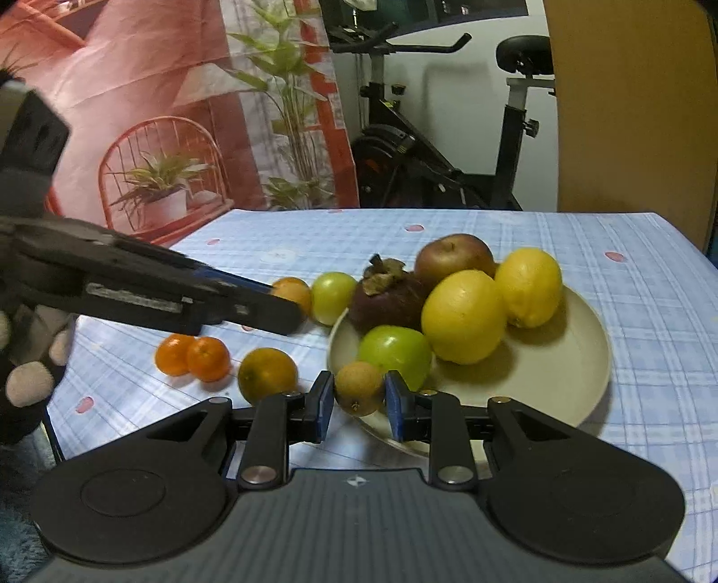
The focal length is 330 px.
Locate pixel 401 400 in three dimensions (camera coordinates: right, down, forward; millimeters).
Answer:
(15, 33, 107)

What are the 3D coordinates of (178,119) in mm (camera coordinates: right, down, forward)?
(-534, -542, 804)

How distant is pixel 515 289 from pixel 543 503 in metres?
0.189

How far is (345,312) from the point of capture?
26.0cm

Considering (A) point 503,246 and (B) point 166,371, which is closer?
(B) point 166,371

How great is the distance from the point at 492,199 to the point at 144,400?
1.051 m

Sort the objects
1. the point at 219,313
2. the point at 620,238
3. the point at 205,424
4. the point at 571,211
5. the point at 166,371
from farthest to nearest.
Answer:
the point at 571,211
the point at 620,238
the point at 166,371
the point at 219,313
the point at 205,424

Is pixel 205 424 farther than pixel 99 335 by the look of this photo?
No

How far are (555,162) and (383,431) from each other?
46.51 inches

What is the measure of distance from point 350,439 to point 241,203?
101.5 cm

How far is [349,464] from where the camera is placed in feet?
0.589

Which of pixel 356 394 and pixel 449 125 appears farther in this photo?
pixel 449 125

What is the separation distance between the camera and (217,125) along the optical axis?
0.891 metres

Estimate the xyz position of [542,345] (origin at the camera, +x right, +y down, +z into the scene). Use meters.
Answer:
(0.134, 0.033, 0.216)

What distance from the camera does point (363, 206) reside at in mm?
1439

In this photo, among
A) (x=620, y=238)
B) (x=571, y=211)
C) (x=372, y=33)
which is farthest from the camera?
(x=372, y=33)

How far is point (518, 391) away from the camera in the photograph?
19.2 cm

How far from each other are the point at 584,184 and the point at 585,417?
51.3cm

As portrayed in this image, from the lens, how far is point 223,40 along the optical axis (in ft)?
2.521

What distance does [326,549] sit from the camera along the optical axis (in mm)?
40

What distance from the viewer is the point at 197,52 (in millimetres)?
740

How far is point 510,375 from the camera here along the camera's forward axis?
0.204 m

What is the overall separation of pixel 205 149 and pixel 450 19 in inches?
44.03
